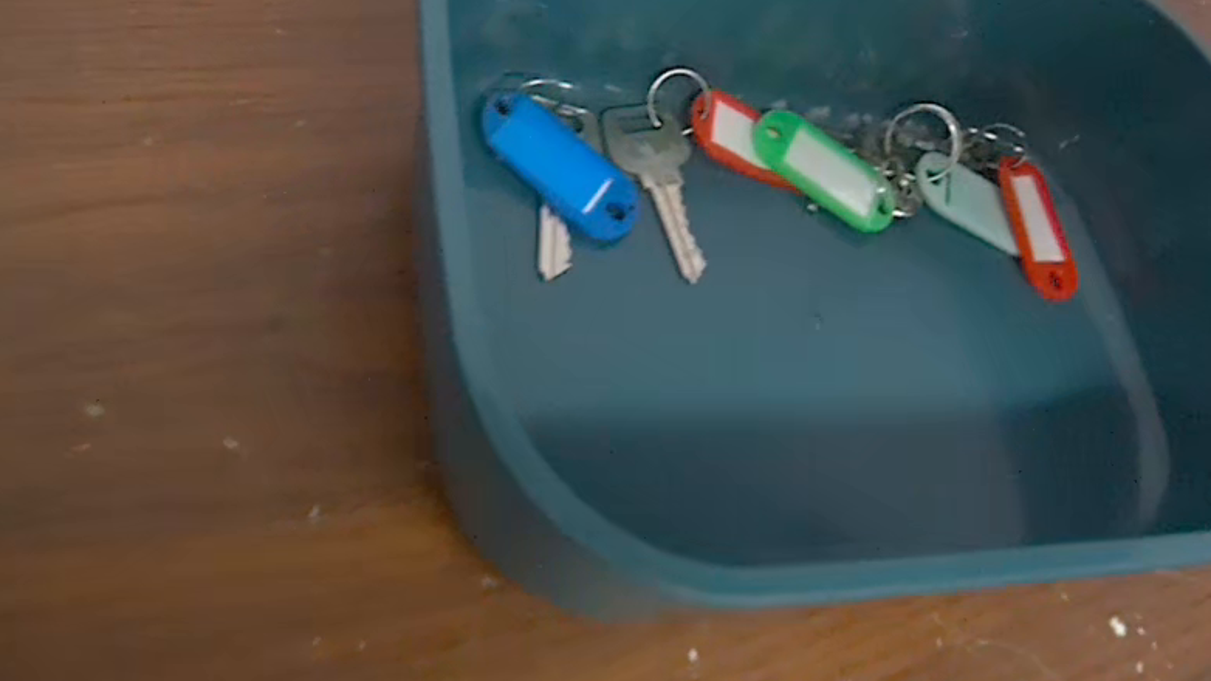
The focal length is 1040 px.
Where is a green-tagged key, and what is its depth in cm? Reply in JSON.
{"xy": [801, 152], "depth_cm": 31.0}
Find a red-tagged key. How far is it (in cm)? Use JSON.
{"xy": [1029, 197], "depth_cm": 34.3}
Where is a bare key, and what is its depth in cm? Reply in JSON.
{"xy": [646, 146], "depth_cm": 30.1}
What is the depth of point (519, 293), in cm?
26.5
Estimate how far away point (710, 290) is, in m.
0.288
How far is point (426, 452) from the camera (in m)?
0.240
